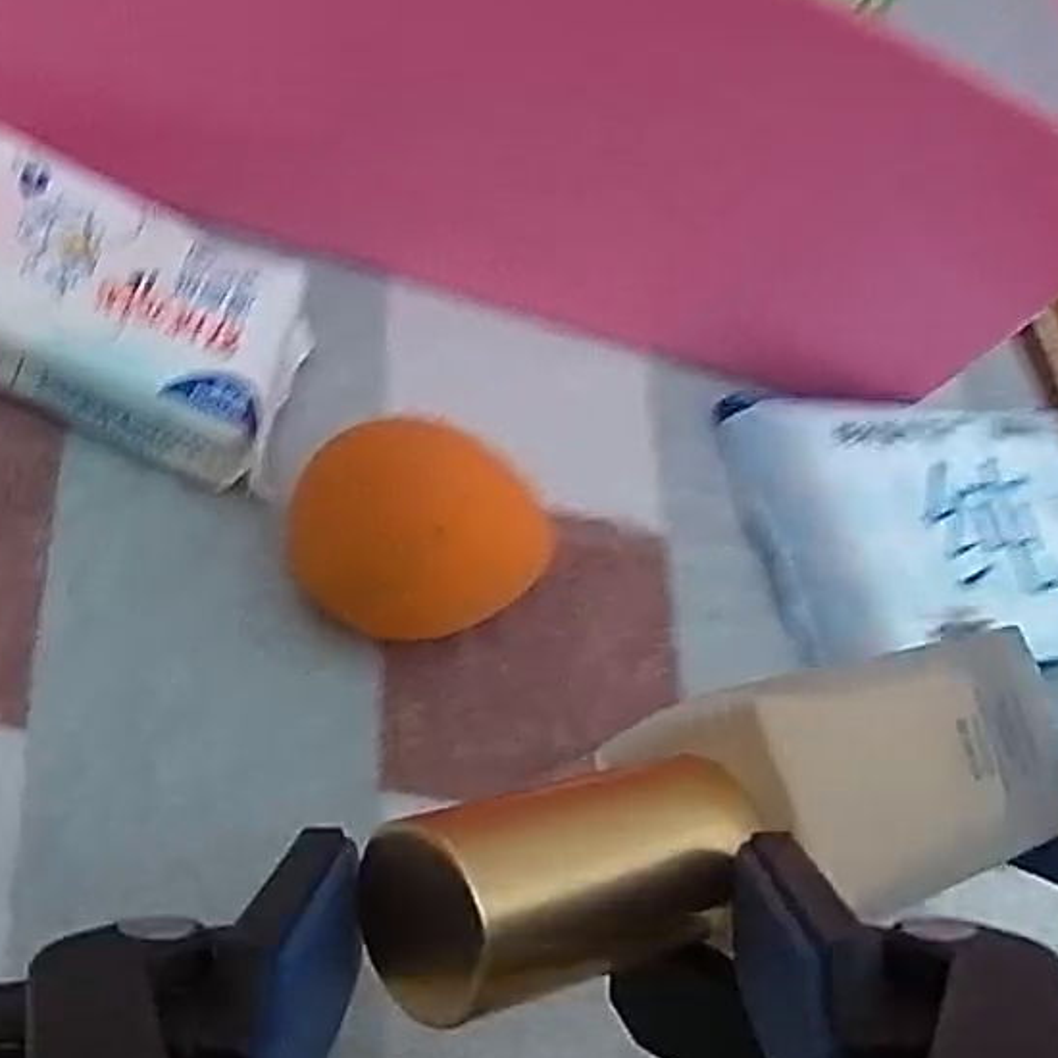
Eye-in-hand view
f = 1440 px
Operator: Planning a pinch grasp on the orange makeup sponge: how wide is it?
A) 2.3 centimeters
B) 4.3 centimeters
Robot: B)
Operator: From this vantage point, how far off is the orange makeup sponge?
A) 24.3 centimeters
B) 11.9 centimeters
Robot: A)
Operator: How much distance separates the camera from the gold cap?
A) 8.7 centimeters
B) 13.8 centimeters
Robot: B)
